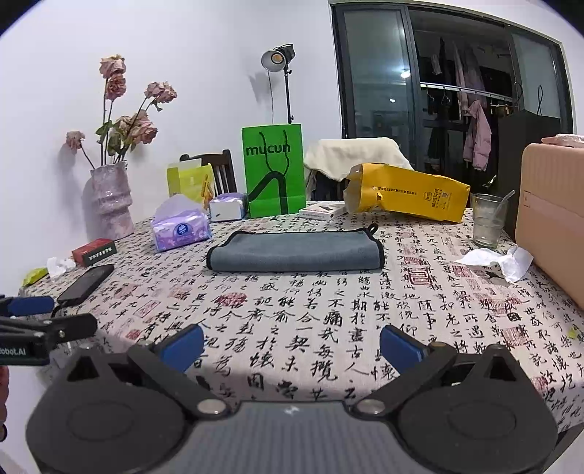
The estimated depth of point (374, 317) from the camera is 12.3 inches.
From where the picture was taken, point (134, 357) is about 2.8 inches away.
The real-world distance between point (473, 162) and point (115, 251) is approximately 114.7 inches.
